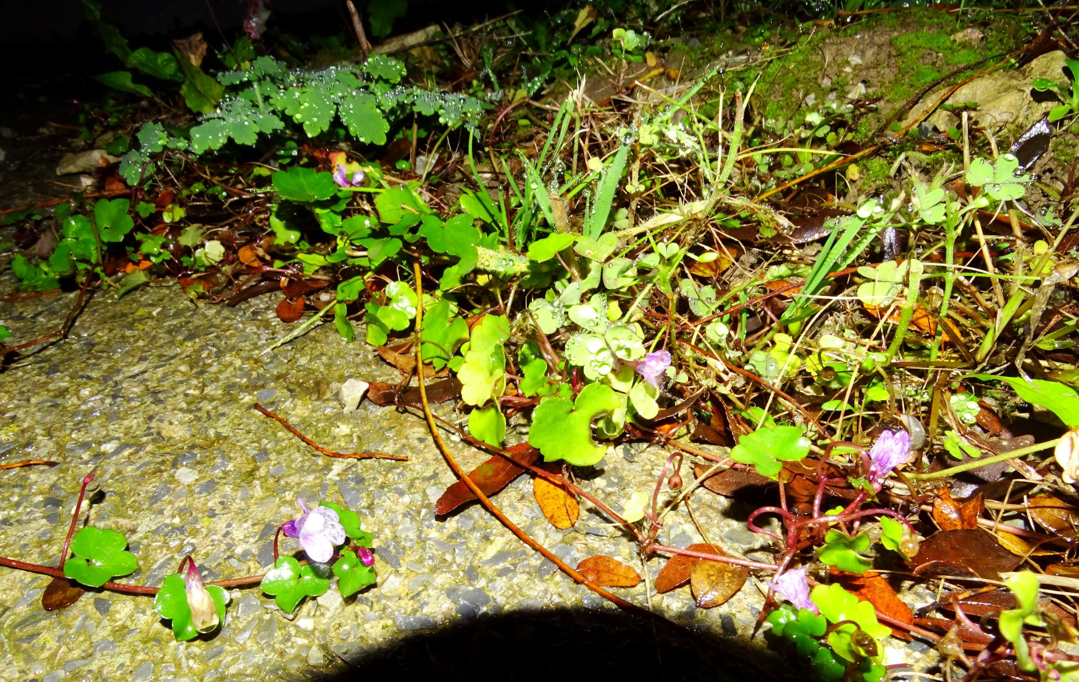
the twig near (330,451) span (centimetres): 5
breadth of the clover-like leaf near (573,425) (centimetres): 3
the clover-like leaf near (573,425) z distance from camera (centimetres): 20
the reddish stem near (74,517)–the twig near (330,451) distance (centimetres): 7
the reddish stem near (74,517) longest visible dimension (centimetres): 3
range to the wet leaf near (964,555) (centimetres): 18
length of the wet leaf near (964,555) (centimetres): 3
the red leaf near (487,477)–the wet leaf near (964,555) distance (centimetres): 14
